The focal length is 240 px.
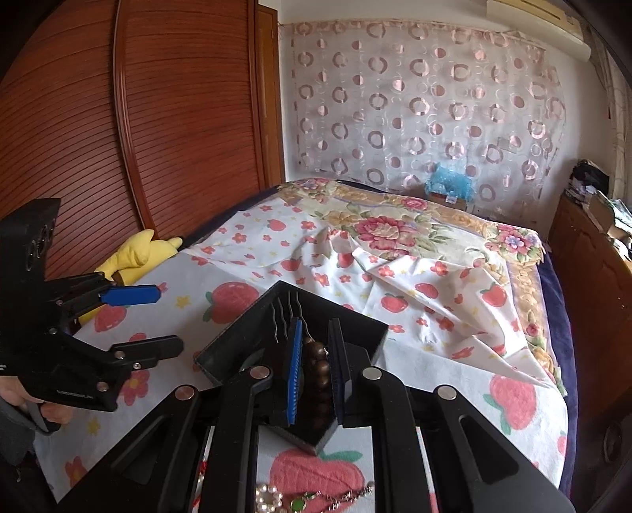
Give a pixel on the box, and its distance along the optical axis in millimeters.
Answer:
(245, 335), 233 millimeters

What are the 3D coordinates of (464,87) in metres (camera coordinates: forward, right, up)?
(1.132, 1.073, 1.282)

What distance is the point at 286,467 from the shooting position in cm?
15.5

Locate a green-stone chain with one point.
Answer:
[300,498]

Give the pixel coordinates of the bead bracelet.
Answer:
(318, 368)

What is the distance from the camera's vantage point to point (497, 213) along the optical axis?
1.471 meters

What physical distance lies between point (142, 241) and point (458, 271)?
3.239 ft

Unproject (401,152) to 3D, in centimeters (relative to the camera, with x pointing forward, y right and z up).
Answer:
(169.9, 68.3, 89.6)

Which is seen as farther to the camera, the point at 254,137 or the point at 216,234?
the point at 254,137

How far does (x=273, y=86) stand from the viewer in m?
1.715

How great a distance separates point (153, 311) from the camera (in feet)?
1.001

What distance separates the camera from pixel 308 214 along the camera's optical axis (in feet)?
3.598

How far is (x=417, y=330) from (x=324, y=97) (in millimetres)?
1954

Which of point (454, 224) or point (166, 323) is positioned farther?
point (454, 224)

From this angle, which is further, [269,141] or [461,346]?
[269,141]

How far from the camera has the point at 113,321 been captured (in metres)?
0.282

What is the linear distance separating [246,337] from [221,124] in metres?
1.049

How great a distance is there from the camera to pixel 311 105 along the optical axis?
178.9 centimetres

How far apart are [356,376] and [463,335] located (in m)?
0.588

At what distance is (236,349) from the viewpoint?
0.226 metres
